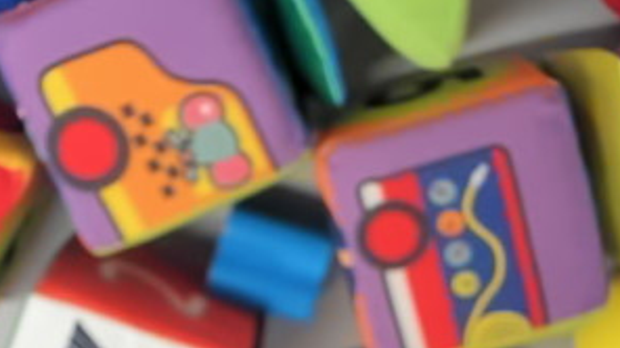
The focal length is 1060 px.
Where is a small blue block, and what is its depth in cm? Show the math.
Position in the image: (269, 263)
Edge pixels: (219, 246), (326, 283)
Size in the image = sqrt((326 - 219)**2 + (283 - 246)**2) = 113 px
Actual size ~ 4.1 cm
Distance = focal length * actual size / size in the image = 1060 * 4.1 / 113 = 38.5 cm
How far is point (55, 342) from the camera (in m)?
0.347
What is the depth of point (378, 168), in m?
0.328
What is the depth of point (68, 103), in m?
0.319
